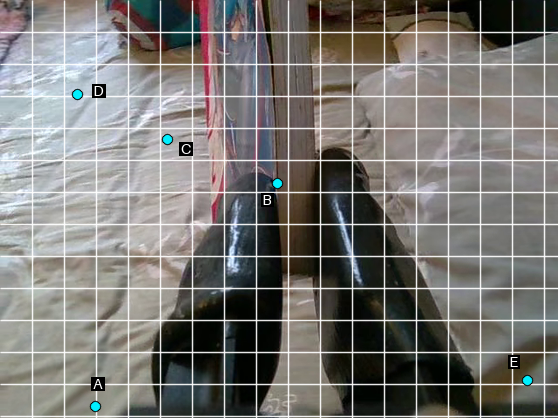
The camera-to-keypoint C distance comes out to 0.655m.
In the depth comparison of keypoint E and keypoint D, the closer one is keypoint E.
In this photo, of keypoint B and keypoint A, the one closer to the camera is keypoint B.
